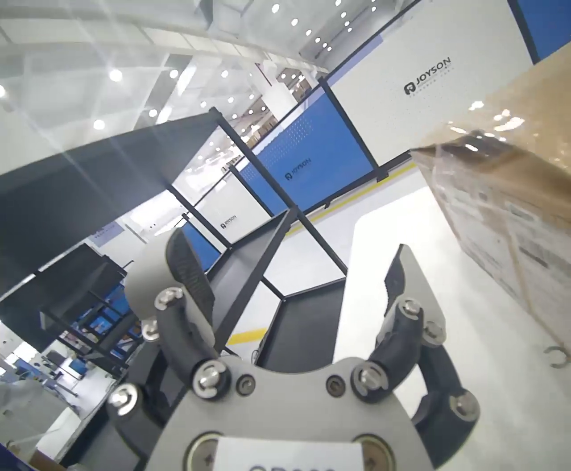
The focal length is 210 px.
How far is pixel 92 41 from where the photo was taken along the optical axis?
7.791 feet

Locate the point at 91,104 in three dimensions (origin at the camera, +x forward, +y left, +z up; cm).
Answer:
(304.5, 306.8, 203.4)

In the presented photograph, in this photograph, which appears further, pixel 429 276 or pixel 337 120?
pixel 337 120

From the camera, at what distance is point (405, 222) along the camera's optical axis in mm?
418

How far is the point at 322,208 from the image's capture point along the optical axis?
280.8 cm

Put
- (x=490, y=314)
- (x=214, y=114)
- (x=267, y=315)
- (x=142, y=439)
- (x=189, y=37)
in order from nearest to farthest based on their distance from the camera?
1. (x=142, y=439)
2. (x=490, y=314)
3. (x=214, y=114)
4. (x=267, y=315)
5. (x=189, y=37)

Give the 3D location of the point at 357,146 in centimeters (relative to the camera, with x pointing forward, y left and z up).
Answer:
(221.5, -71.3, 94.3)

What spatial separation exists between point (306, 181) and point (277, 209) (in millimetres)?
558

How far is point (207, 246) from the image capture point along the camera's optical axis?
3.562 metres

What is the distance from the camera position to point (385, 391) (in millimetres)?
54

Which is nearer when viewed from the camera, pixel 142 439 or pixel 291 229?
pixel 142 439

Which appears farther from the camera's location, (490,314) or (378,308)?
(378,308)

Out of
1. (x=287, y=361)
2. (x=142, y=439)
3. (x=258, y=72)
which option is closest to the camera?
(x=142, y=439)

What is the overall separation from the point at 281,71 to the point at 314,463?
243.29 inches

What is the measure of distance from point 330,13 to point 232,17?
2.143 meters

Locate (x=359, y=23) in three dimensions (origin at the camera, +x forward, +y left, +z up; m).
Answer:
(4.359, -1.520, 4.664)

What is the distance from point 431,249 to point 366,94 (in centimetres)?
214.8

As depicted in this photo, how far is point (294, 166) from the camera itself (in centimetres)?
252.9

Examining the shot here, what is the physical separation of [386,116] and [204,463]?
2.464 metres

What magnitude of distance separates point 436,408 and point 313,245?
2073 mm

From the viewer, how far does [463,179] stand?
16.8 centimetres

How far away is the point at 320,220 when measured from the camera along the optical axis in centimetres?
255.8

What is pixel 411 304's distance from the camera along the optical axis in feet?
0.258
